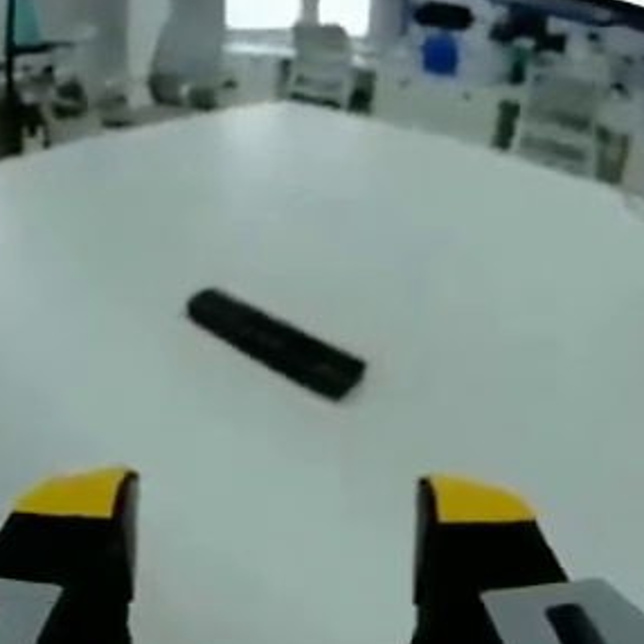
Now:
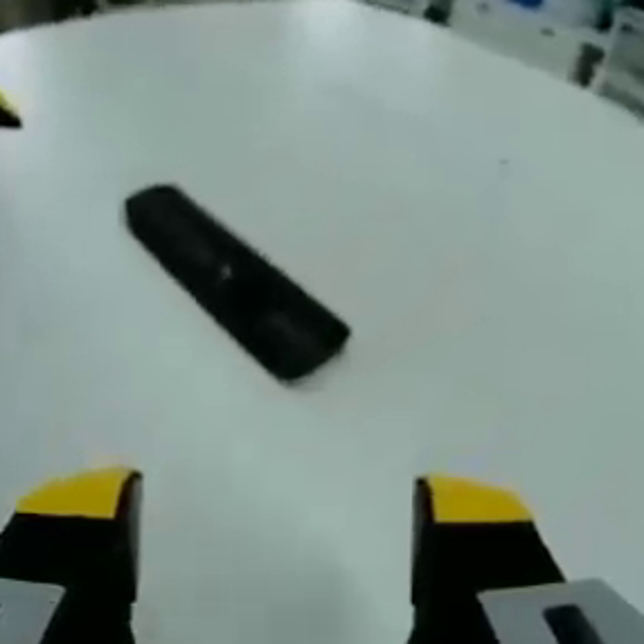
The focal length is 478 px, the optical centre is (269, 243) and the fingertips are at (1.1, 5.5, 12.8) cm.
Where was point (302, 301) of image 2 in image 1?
[310, 342]
